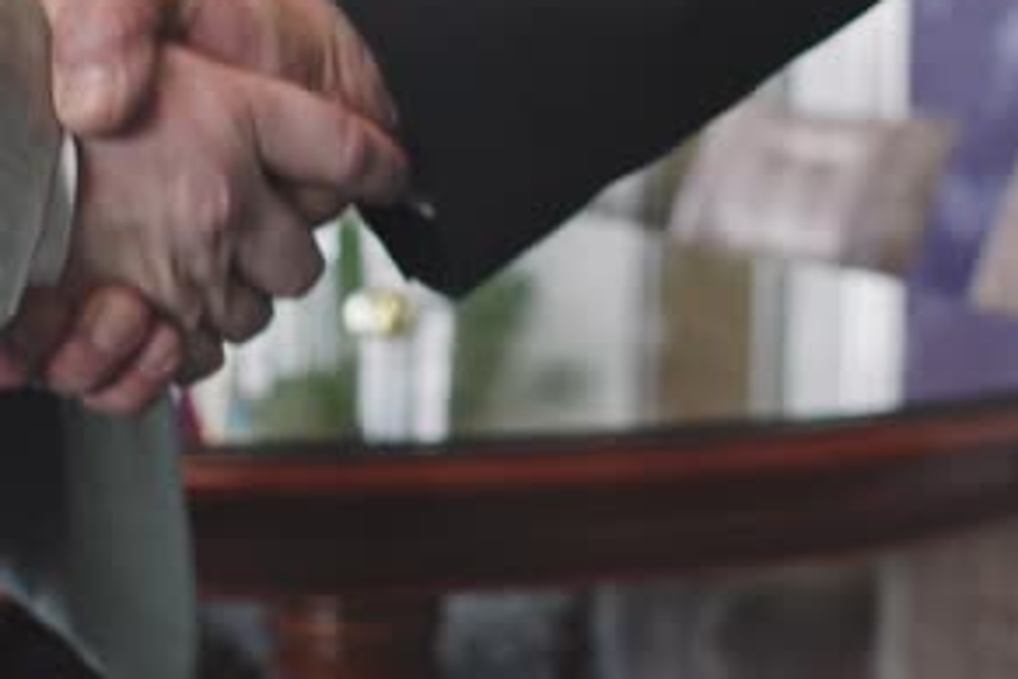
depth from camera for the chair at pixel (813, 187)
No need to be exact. 4.0 metres.
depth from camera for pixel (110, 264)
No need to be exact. 1.7 metres.
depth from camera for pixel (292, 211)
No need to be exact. 1.7 metres.
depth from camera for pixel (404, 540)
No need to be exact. 2.4 metres.
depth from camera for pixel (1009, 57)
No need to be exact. 4.7 metres.
